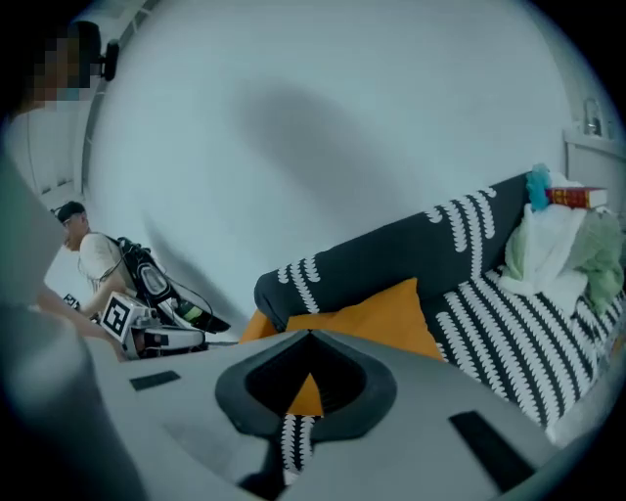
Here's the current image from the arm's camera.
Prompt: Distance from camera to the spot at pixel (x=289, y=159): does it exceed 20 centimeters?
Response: yep

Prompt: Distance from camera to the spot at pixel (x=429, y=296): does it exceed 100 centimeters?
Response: nope

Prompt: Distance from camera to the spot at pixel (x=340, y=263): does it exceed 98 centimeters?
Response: nope

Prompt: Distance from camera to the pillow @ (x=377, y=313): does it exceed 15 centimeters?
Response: yep

